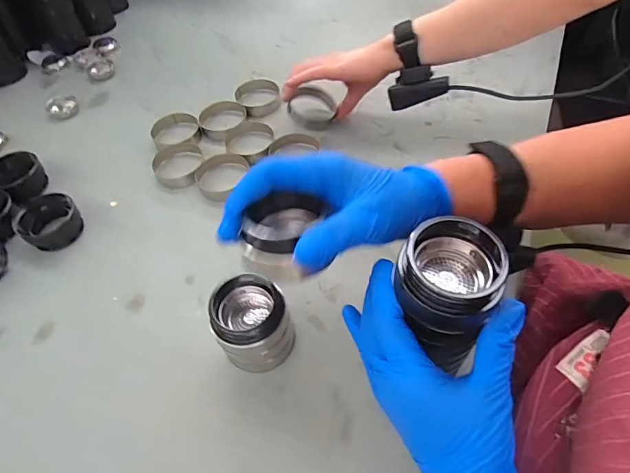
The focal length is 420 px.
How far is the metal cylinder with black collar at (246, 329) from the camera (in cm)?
36.8
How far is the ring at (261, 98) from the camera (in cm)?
62.1
